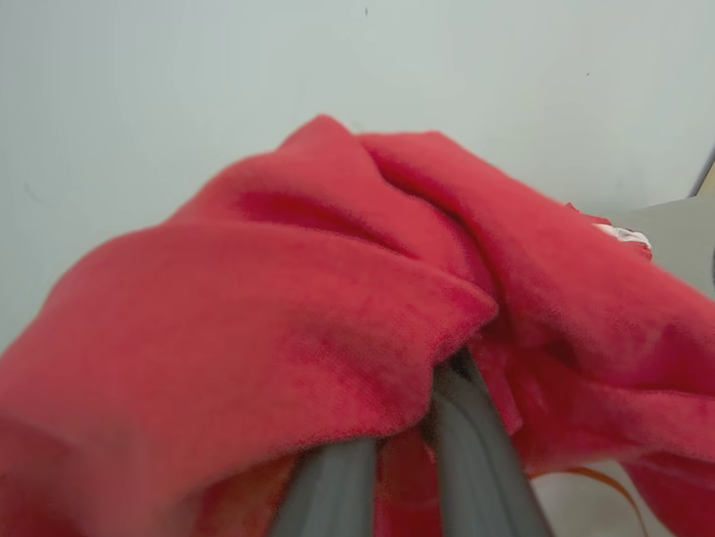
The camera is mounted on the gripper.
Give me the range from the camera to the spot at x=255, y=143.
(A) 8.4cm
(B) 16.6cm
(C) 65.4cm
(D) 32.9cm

(C)

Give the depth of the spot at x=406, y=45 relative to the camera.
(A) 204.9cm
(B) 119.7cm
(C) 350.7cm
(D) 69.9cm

(D)

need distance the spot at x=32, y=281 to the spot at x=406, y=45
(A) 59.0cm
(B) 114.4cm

(A)

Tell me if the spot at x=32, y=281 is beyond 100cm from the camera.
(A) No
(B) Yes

(A)

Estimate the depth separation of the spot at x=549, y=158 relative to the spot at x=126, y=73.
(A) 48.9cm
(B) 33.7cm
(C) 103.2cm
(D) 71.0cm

(A)

